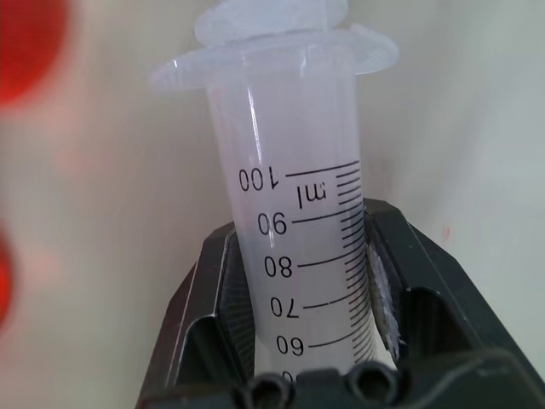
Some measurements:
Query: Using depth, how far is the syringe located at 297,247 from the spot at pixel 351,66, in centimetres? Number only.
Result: 4.3
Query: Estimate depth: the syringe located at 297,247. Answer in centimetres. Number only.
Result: 7.4
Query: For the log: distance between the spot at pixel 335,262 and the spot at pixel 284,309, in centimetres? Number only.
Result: 1.6
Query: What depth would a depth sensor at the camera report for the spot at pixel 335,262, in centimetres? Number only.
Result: 7.6
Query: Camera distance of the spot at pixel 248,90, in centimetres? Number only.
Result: 7.2
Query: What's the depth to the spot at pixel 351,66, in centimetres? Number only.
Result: 7.7
